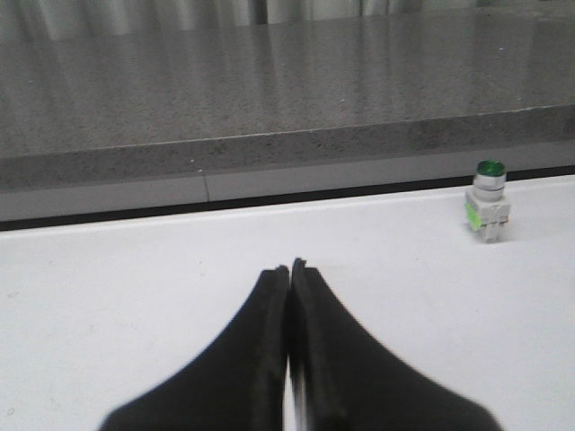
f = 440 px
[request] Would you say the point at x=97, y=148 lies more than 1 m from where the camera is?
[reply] Nope
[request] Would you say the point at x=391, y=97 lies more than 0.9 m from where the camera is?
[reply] Nope
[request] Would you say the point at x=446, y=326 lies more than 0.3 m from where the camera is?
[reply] Yep
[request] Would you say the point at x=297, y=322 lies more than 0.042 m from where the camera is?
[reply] Yep
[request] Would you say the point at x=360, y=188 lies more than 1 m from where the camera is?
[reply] Nope
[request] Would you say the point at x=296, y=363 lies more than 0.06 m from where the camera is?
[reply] Yep
